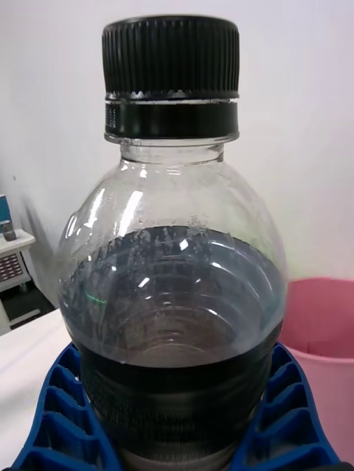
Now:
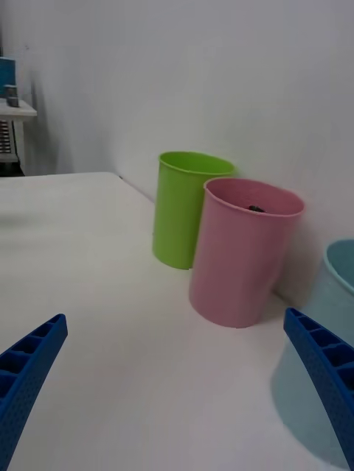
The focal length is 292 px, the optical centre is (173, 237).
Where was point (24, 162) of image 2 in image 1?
[36, 277]
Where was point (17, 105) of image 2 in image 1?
[15, 237]
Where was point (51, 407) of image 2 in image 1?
out of view
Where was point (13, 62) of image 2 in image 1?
[4, 197]
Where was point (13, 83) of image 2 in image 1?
[7, 218]
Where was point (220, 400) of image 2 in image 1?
out of view
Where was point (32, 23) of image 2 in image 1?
[14, 159]
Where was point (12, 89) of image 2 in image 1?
[6, 224]
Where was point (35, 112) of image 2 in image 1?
[33, 239]
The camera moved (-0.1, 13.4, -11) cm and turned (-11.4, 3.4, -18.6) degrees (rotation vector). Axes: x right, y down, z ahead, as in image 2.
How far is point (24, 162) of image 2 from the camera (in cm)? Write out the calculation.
Match in image 1: (36, 277)
Lens distortion: small
With the camera's turn undone = (36, 277) rotated by (11.4, -3.4, 18.6) degrees = (17, 170)
Parallax in y = 170 - 162 = 8 px, too small to triangulate
Depth by eye ~ 289.6 cm
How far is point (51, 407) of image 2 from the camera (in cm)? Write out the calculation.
Match in image 1: out of view, so can't triangulate
Depth by eye ~ 34.8 cm
